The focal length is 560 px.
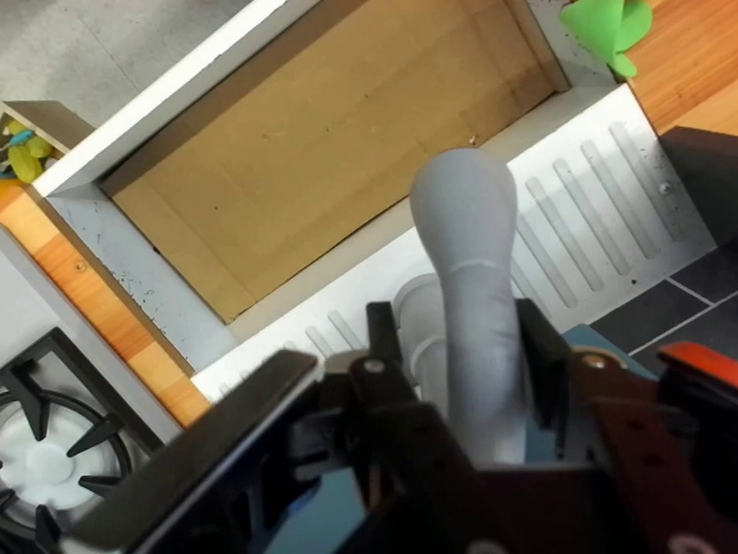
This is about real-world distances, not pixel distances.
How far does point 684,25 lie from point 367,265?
0.225 metres

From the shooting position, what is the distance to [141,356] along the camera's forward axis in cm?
38.4

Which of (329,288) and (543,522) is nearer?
(543,522)

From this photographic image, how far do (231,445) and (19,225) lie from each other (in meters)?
0.331

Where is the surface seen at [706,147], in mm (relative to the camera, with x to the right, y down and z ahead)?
(173, -67, 293)

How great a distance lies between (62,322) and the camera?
14.17 inches

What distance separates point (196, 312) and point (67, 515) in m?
0.166

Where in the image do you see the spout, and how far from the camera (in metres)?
(475, 278), 0.158 metres

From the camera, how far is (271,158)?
0.435m

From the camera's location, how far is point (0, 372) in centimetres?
35.8

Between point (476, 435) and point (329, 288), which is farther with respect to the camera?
point (329, 288)

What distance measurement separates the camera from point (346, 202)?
45.5 centimetres

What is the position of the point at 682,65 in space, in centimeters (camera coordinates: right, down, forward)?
(17.7, -12.0, 32.3)

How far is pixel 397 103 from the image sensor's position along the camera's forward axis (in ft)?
1.405

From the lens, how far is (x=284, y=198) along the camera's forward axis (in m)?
0.449

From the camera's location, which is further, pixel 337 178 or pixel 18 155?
pixel 18 155

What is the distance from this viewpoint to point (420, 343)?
0.296 metres

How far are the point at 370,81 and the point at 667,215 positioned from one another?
0.731 ft
